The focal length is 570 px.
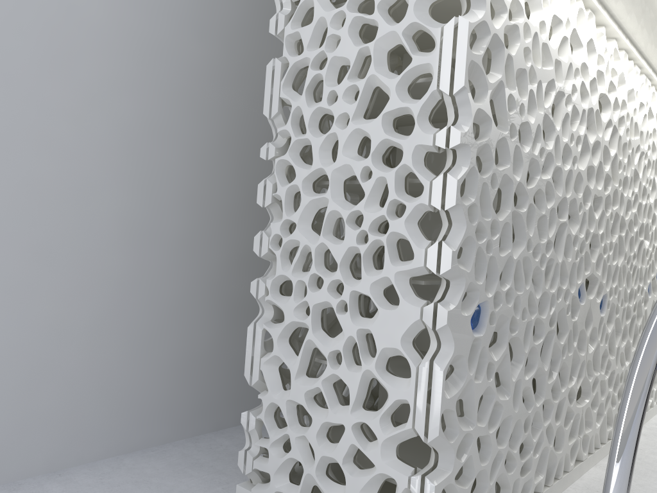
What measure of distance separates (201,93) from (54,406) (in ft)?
7.57

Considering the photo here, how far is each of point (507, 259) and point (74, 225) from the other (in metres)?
2.53

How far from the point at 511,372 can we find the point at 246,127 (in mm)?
2688

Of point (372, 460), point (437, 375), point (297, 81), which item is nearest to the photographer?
point (437, 375)

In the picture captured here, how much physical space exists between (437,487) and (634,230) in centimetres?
339

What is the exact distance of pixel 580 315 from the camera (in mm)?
3795

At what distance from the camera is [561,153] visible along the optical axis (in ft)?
11.0

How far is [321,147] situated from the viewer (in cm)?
295

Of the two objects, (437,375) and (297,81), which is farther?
(297,81)

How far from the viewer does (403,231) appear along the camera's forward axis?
2.59 m

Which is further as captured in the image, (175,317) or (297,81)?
(175,317)

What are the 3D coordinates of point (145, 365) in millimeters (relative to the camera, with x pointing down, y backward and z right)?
(817, -3907, -1253)

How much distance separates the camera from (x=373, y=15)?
2756 mm

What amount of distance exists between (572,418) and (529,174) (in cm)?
174

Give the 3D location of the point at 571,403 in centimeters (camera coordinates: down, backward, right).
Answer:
(105, -380, 163)

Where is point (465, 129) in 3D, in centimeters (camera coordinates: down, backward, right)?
(-50, -247, 59)

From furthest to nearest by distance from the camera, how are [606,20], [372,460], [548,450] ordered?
[606,20] → [548,450] → [372,460]

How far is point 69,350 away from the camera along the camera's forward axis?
3.50m

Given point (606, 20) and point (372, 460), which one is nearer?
point (372, 460)

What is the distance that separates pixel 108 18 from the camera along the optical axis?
3.57 metres

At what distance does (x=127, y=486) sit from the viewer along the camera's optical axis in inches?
132

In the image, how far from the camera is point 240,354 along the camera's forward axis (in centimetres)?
455

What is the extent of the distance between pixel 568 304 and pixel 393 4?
7.02 feet
